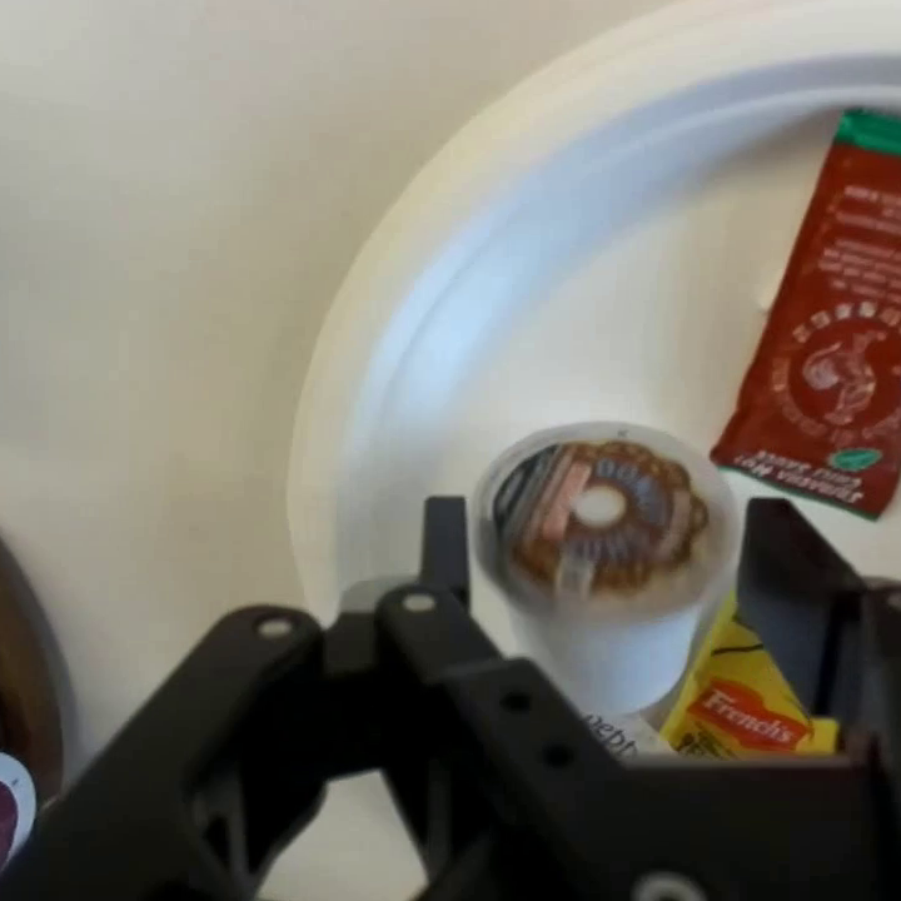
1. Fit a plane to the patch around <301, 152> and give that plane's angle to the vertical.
90°.
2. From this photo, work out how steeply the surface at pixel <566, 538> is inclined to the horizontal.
37°.
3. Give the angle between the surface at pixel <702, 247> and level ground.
2°.
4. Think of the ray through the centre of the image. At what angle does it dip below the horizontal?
69°.
